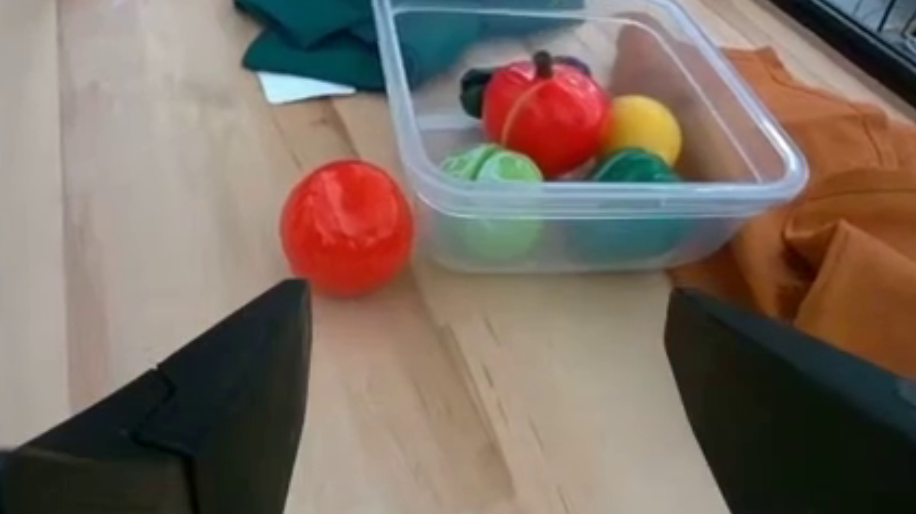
- How far forward is the ball at column 643, row 126, measured from the fingertips along where the gripper points? In cm, please. Reply in plain English.
- In the gripper's forward direction, the gap from the tips to the ball at column 643, row 126 measures 23.8 cm.
- How far ahead of the fingertips is the round red toy tomato at column 348, row 220, measured along the gripper's pointing direction? In cm, please. Reply in plain English.
- The forward offset of the round red toy tomato at column 348, row 220 from the gripper's fingertips along the gripper's axis is 15.8 cm.
- Estimate the left/right move needed to align the gripper with the round red toy tomato at column 348, row 220. In cm, please. Reply in plain English.
- Lining my fingers up with the round red toy tomato at column 348, row 220 takes a sideways move of 3.8 cm to the left.
- Tell me how much farther the gripper must advance to line up with the orange cloth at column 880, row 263. In cm, please. Reply in plain English.
- The approach depth from the fingertips to the orange cloth is about 13.9 cm.
